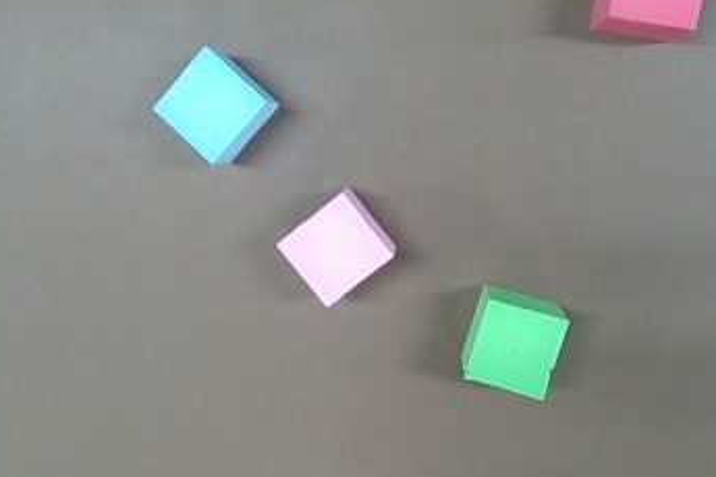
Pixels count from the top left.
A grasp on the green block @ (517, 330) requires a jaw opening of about 6 cm.
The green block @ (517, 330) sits 57 cm from the camera.
